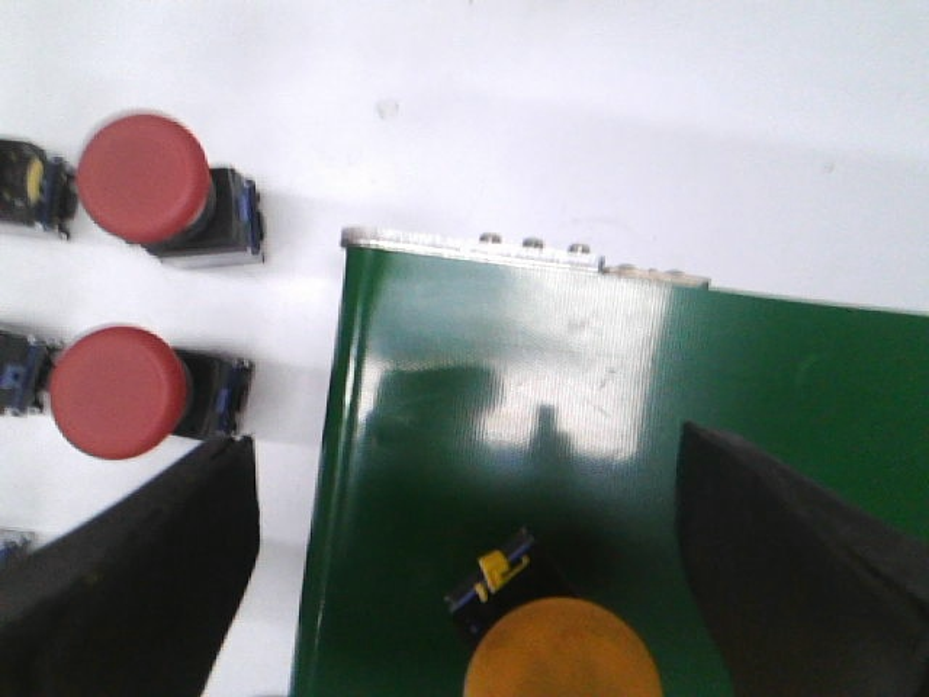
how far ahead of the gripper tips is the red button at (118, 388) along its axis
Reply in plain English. It's 9.0 cm.
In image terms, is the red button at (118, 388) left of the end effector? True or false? True.
